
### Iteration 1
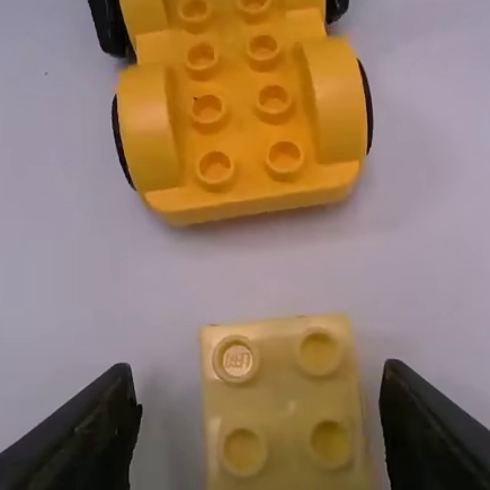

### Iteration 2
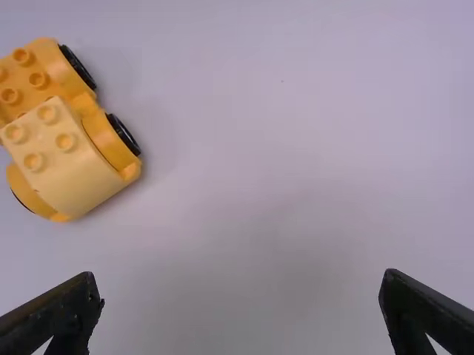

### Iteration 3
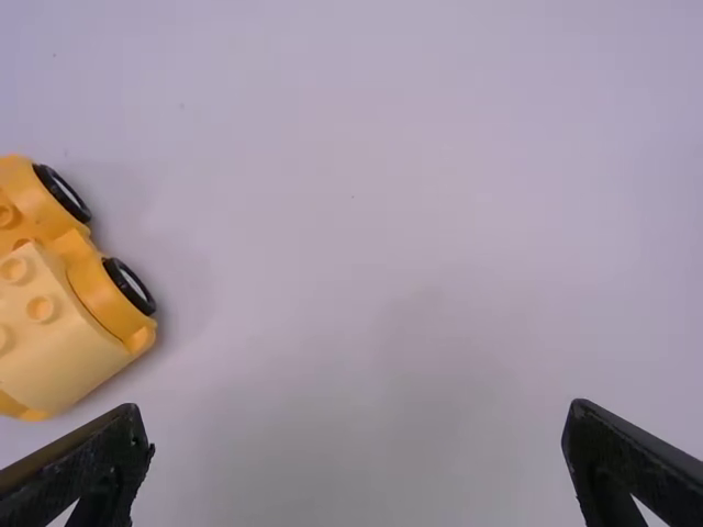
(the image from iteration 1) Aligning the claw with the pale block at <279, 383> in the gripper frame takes 0.4 centimetres to the right and 0.4 centimetres up.
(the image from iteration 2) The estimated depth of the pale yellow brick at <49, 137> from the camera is 13.2 centimetres.
